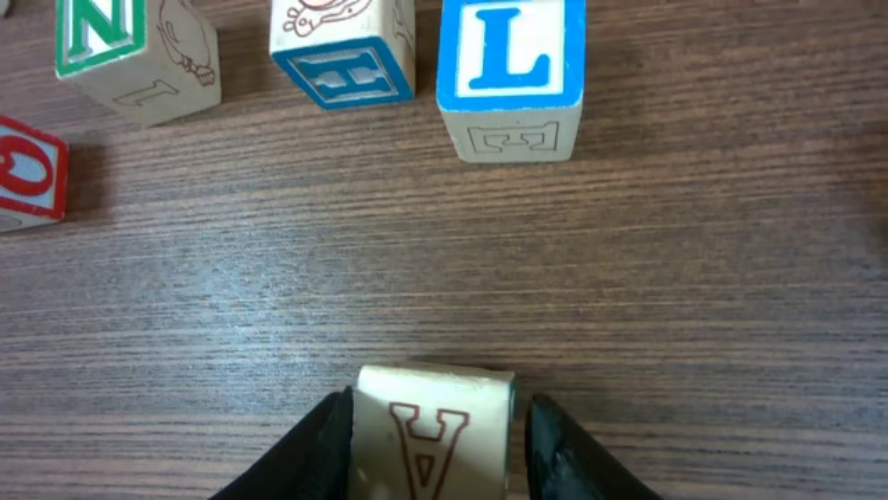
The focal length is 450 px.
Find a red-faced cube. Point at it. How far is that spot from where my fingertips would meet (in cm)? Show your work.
Where the fingertips would meet: pixel (438, 414), depth ≈ 9.5 cm
Red-faced cube: pixel (32, 150), depth ≈ 14.3 cm
Ahead = object depth − fingertip depth = 14.3 − 9.5 = 4.8 cm
Right of the fingertips ≈ -13.1 cm
Down from the fingertips ≈ -6.6 cm
Total distance = √(ahead² + right² + down²) = √(4.8² + (-13.1)² + (-6.6)²) = 15.4 cm
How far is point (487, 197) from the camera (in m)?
0.12
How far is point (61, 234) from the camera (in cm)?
15.0
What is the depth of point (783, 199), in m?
0.11
